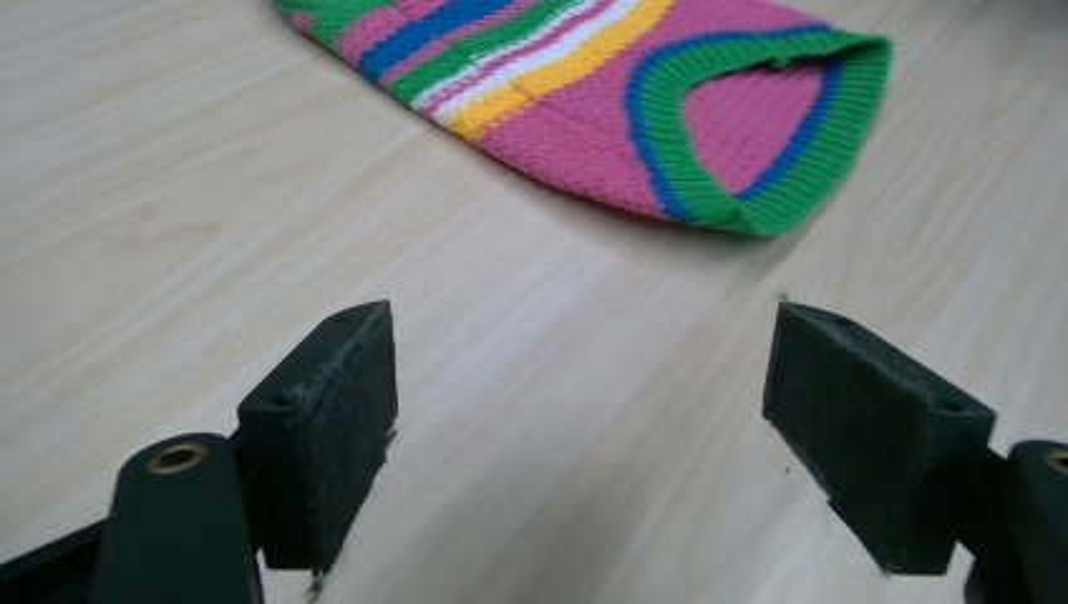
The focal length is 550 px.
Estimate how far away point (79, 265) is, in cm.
16.0
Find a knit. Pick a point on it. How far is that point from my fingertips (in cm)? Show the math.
Where the fingertips would meet: at (580, 338), depth ~ 11.4 cm
Knit: at (681, 106), depth ~ 21.4 cm
Forward = object depth - fingertip depth = 21.4 - 11.4 = 10.0 cm
Right of the fingertips ~ 4.8 cm
Down from the fingertips ~ -8.4 cm
Total distance = sqrt(forward**2 + right**2 + down**2) = sqrt(10.0**2 + 4.8**2 + (-8.4)**2) = 13.9 cm
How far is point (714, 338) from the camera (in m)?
0.162
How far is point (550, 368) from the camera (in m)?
0.153
